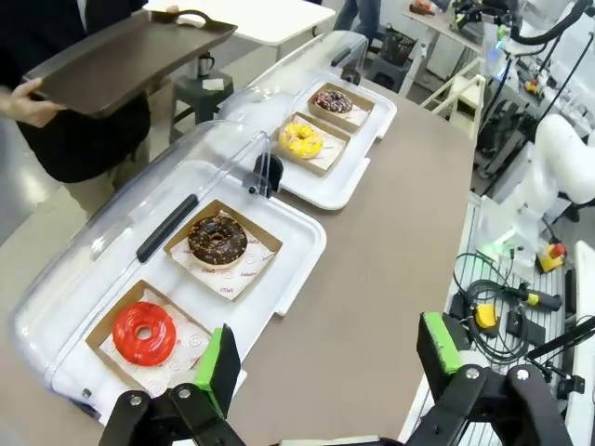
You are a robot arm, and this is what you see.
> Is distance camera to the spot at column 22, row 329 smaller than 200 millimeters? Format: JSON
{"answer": false}
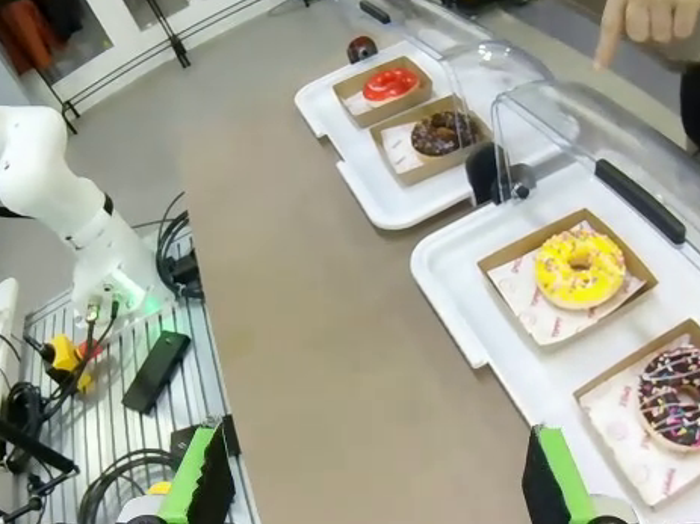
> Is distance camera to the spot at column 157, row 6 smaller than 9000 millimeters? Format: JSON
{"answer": true}
